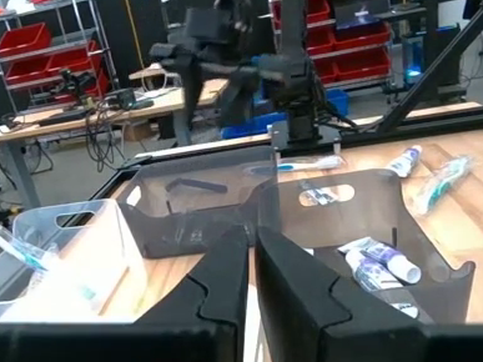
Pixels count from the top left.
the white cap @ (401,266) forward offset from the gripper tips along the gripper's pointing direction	19.4 cm
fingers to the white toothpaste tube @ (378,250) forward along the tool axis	22.6 cm
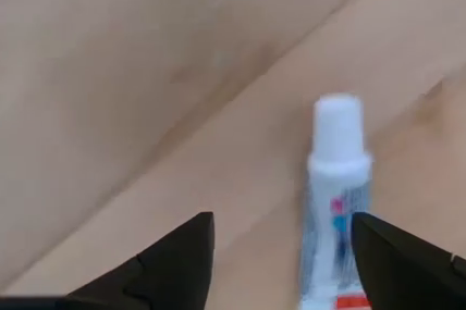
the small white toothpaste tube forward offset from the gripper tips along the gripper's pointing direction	2.0 cm
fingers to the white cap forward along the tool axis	1.8 cm
